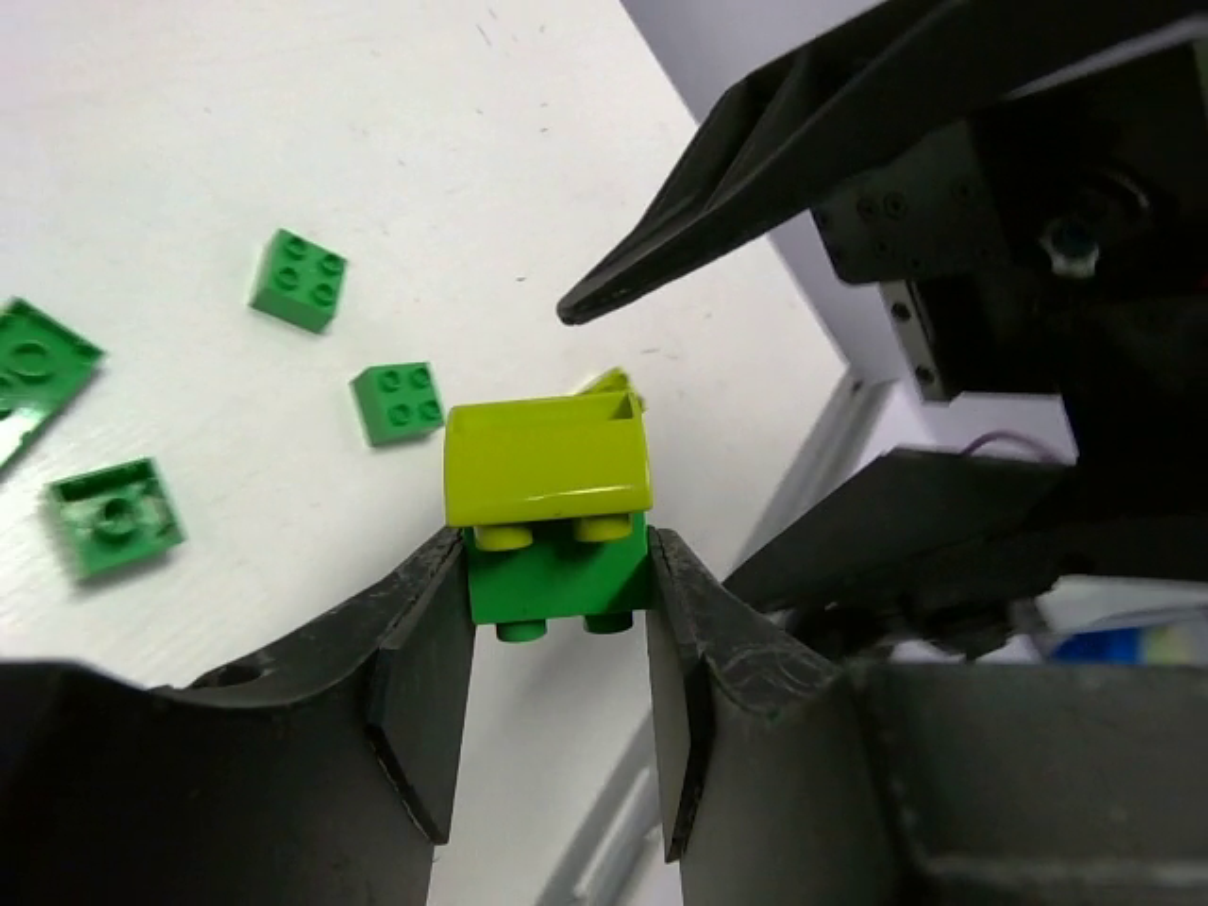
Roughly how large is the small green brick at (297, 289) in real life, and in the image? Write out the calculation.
Physical span ≈ 3.5 cm
Opposite edges: (285, 319), (316, 246)
Span in the image = √((316 - 285)² + (319 - 246)²) = 79 px
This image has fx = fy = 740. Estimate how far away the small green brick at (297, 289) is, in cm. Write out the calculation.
Distance from the camera = focal length · physical span / span in the image = 740 · 3.5 / 79 = 32.8 cm
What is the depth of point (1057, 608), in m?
0.41
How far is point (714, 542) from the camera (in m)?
0.48
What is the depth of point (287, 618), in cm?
29.2
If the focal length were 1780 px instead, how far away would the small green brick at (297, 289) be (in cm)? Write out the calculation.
Distance from the camera = focal length · physical span / span in the image = 1780 · 3.5 / 79 = 78.9 cm
